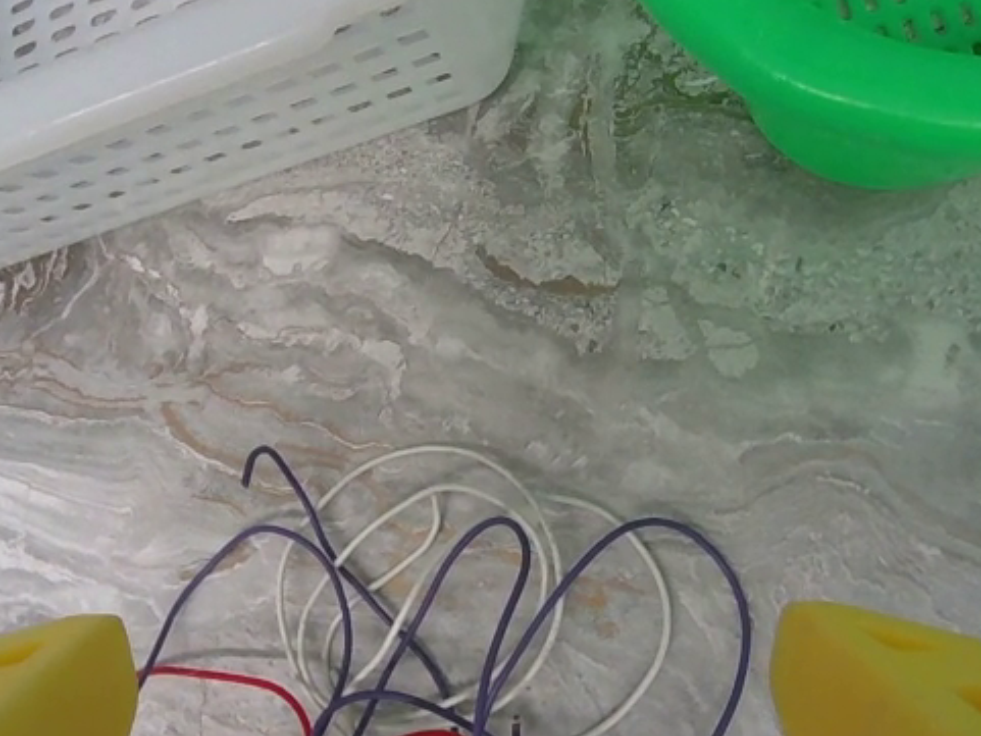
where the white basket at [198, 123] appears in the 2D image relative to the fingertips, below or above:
above
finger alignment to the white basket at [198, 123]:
left by 2 in, up by 2 in
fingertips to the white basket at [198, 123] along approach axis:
4 in
